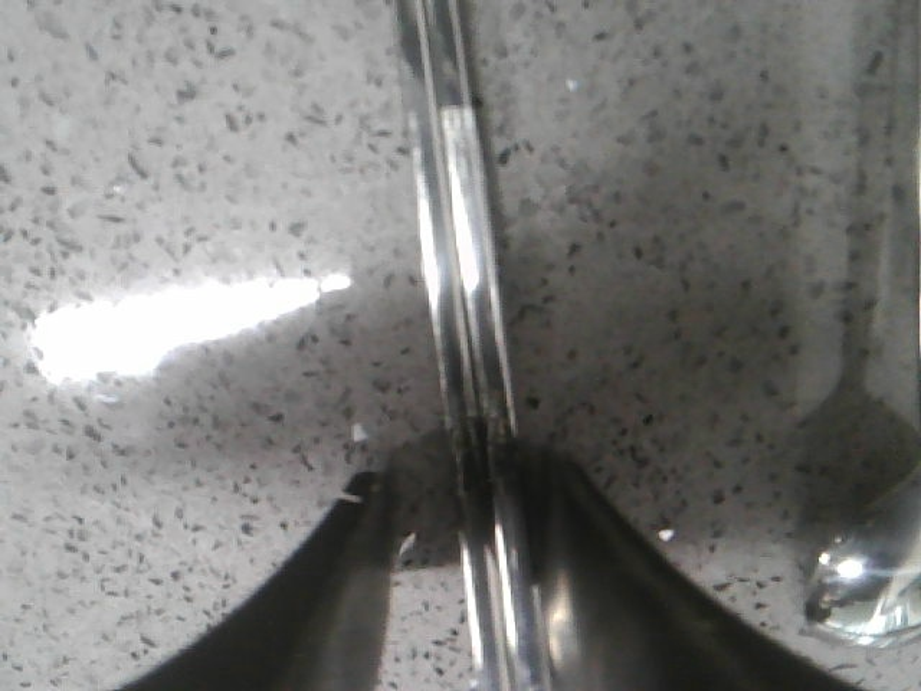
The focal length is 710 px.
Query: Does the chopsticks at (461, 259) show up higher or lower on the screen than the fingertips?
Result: higher
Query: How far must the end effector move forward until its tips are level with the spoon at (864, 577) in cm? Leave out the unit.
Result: 1.2
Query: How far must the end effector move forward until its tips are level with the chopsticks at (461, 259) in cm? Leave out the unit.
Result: 1.4
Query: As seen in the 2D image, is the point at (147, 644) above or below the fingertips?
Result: below
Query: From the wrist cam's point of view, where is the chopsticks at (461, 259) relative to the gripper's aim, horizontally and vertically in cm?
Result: left 0.2; up 4.1
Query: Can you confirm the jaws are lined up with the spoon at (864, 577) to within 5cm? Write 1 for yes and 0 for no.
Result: 0
